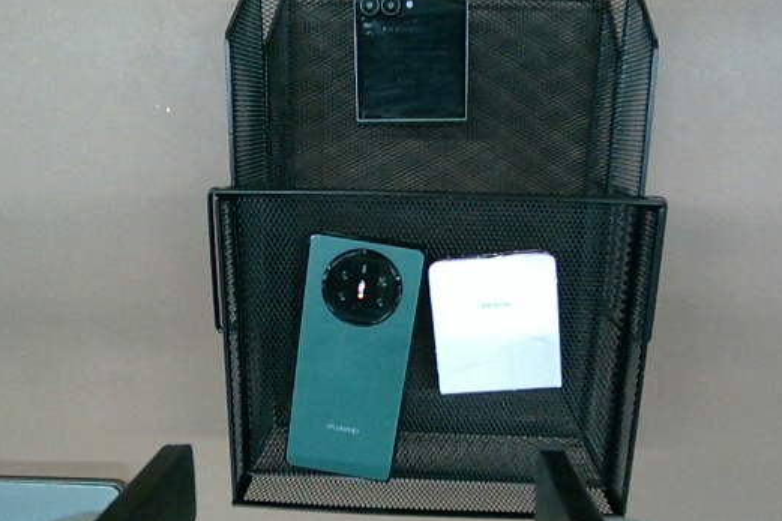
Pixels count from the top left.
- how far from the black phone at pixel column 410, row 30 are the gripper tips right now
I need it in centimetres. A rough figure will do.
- 29 cm.
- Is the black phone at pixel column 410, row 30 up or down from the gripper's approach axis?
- Up.
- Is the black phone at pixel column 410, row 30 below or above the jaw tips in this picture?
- Above.
